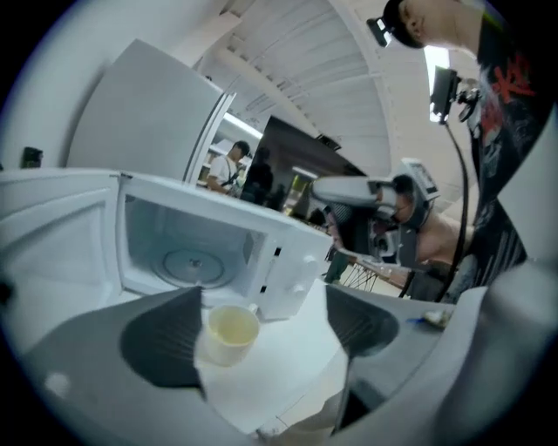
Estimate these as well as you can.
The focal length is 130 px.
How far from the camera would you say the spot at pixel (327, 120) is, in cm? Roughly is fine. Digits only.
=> 206
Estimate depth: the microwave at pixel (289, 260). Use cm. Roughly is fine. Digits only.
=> 27
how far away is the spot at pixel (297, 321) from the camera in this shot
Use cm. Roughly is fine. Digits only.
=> 31
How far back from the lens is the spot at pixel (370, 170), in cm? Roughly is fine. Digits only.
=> 305
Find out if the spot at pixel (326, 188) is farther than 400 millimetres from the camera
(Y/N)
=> N.
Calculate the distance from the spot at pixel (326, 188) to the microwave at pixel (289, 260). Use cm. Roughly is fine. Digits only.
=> 17
